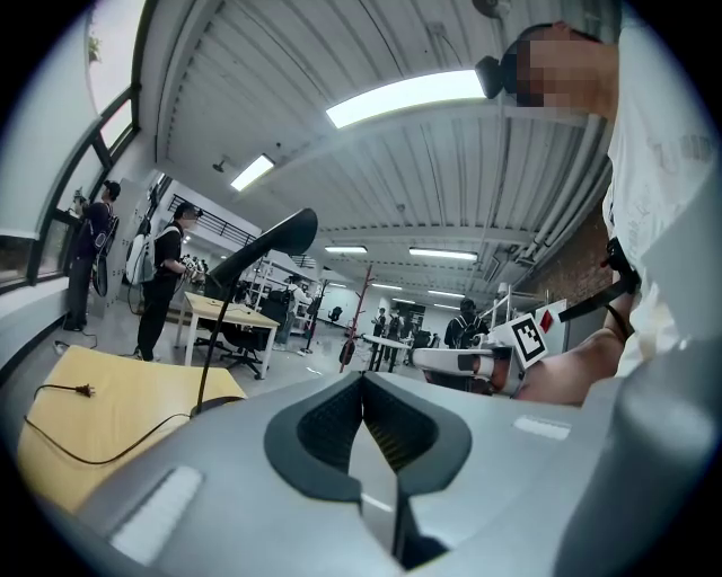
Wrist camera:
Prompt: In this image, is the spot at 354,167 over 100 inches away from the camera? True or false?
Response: false

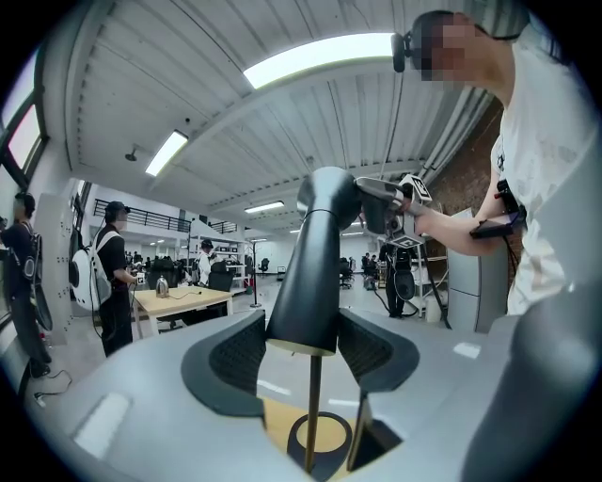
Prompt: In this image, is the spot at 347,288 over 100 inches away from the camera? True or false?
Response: true

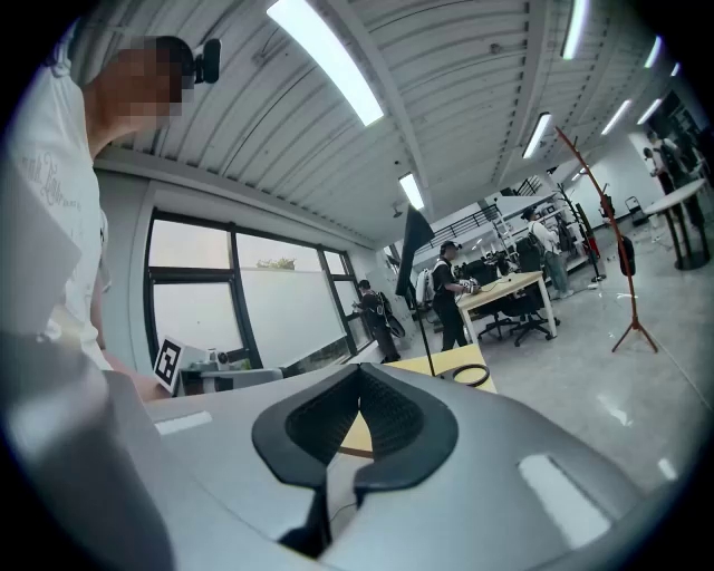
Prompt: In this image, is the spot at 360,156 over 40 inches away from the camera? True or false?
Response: true

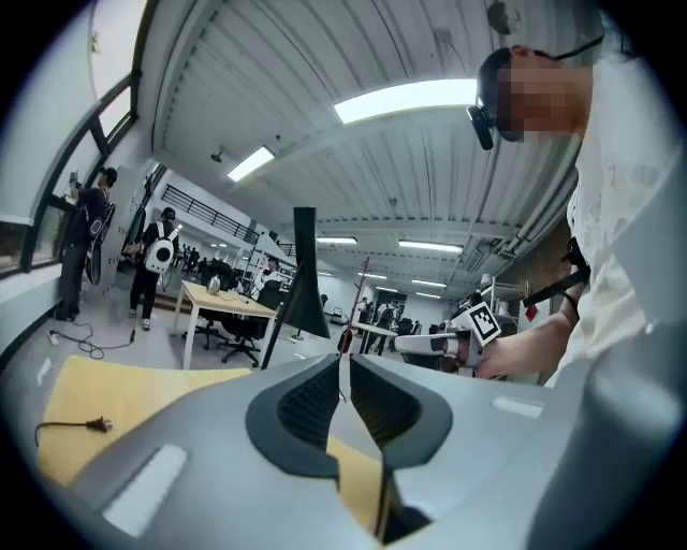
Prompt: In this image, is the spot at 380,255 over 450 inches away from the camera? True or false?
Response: false

